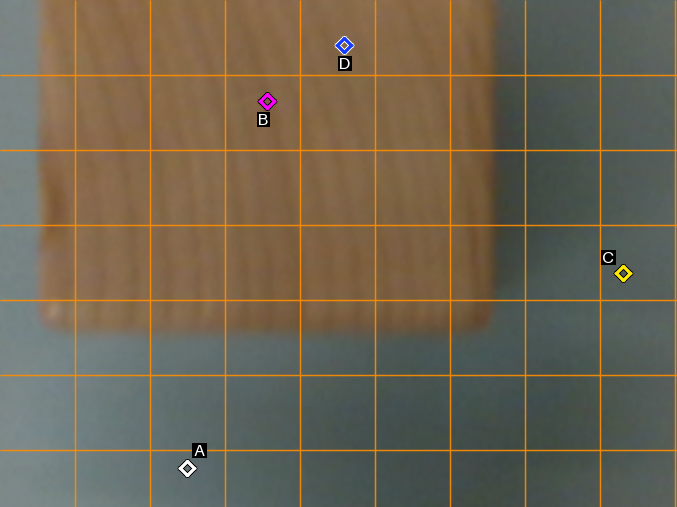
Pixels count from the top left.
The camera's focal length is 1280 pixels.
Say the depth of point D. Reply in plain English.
12.1 cm, roughly.
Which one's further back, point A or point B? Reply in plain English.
Point A, by depth.
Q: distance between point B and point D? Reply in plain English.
About 0.9 cm, straight-line.
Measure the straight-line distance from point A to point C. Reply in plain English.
roughly 6.1 cm
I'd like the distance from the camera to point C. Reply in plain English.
16.6 cm, roughly.
